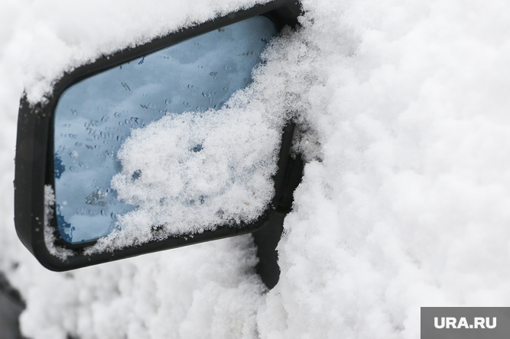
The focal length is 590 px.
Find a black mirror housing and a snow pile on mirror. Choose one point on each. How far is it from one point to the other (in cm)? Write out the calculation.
Black mirror housing: pixel (44, 168), depth ≈ 34.0 cm
Snow pile on mirror: pixel (196, 171), depth ≈ 41.5 cm
Offset in the image plane ≈ 8.5 cm
Depth offset = 41.5 − 34.0 = 7.5 cm
Straight-line distance = √(offset in the image plane² + depth offset²) = √(8.5² + 7.5²) = 11.3 cm
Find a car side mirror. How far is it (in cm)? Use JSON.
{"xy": [152, 147], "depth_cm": 39.5}
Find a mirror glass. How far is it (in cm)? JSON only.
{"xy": [136, 109], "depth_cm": 38.3}
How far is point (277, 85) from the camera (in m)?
0.424
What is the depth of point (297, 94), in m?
0.427
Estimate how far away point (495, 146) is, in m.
0.334
